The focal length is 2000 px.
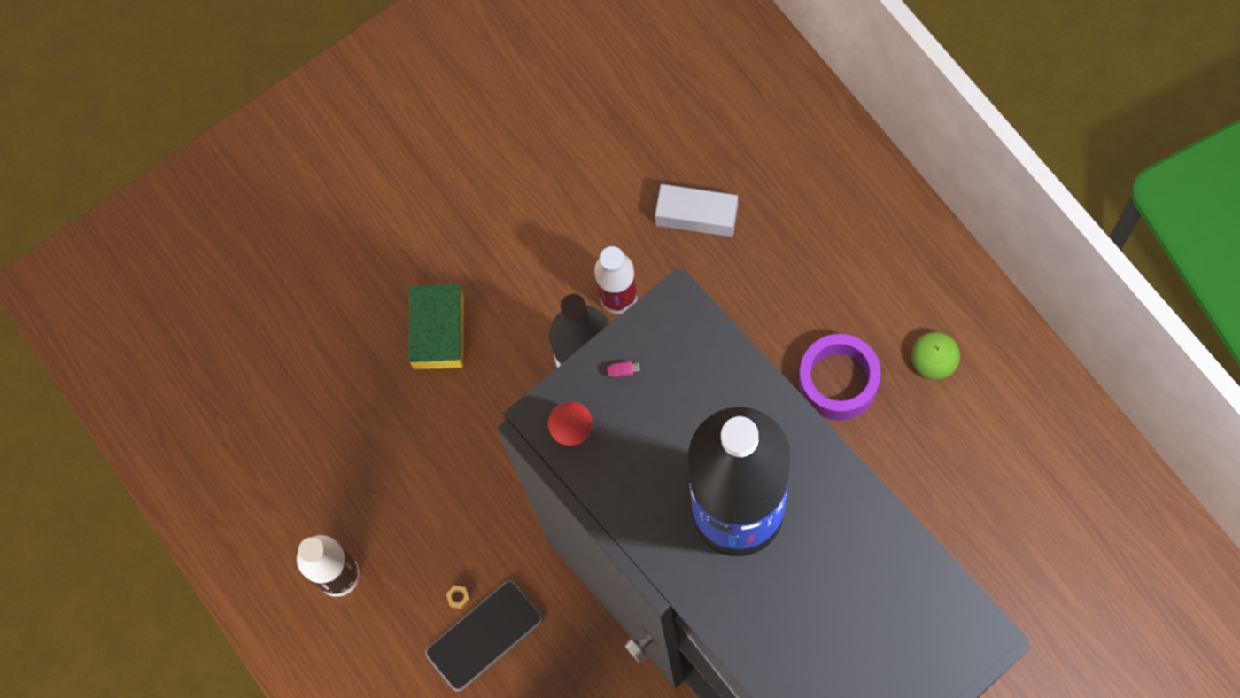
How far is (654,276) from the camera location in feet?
8.674

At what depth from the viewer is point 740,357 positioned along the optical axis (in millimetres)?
1981

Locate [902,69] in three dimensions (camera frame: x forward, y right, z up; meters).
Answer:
(2.472, 0.350, 0.346)

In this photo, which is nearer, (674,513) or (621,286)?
(674,513)

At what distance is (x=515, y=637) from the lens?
98.84 inches

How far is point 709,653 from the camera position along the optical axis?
2.174 m

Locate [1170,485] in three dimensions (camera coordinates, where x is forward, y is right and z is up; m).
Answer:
(2.530, 0.697, -0.173)

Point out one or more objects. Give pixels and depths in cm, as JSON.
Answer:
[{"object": "phone", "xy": [484, 635], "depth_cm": 251.3}, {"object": "bottle", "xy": [616, 281], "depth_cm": 251.6}]

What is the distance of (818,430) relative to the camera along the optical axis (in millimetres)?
1956

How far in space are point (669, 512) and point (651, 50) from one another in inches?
38.44

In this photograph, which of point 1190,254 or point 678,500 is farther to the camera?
point 1190,254

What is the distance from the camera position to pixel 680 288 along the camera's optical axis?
6.575 ft

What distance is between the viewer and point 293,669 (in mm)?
2522

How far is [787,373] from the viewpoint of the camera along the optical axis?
8.521 ft

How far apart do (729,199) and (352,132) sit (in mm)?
528

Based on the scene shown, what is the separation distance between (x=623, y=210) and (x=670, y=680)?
25.02 inches

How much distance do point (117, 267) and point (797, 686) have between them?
1.238 meters

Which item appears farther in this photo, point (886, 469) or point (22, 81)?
point (22, 81)
